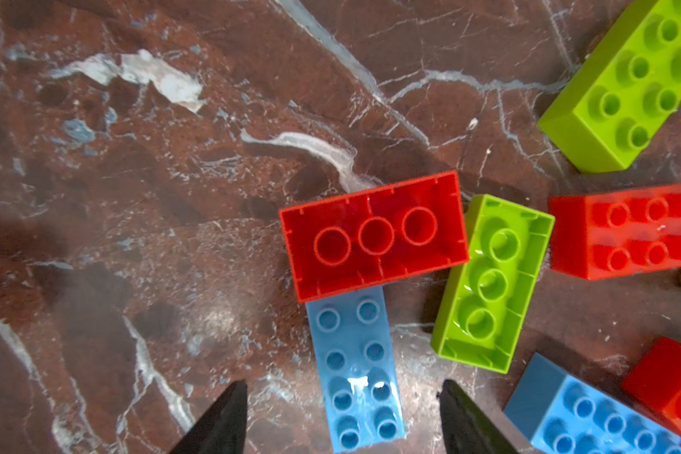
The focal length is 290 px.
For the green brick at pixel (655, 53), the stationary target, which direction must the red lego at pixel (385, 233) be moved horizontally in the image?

right

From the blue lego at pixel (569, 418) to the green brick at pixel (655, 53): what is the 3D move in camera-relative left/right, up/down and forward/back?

0.023 m to the right, then 0.135 m up, then 0.012 m back

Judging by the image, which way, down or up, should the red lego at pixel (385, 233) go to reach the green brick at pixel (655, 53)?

up

